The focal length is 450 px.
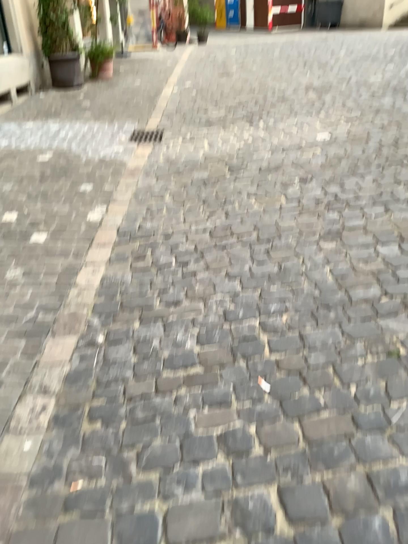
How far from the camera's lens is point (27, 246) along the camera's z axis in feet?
9.81

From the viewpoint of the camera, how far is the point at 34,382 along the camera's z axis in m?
1.99

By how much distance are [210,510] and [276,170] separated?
3.06 metres

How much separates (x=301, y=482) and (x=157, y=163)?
344cm

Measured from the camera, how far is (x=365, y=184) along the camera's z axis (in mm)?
3504

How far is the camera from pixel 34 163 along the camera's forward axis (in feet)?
14.4

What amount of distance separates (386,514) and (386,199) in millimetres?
2365

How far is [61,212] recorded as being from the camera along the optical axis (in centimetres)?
344

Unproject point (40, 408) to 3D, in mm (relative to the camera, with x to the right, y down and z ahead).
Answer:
(-680, 569, 1870)

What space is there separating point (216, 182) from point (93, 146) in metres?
1.74

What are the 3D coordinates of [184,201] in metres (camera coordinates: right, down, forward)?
(-0.16, -0.54, 3.56)

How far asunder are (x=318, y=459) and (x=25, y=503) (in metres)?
1.01

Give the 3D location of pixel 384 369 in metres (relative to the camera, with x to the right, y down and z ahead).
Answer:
(0.74, 0.41, 1.87)

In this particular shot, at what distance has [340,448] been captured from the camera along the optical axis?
1589 mm

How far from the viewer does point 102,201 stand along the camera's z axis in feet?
11.8

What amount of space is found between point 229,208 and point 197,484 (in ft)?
7.26

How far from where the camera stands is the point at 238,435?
1.68 metres

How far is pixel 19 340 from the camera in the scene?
2211 mm
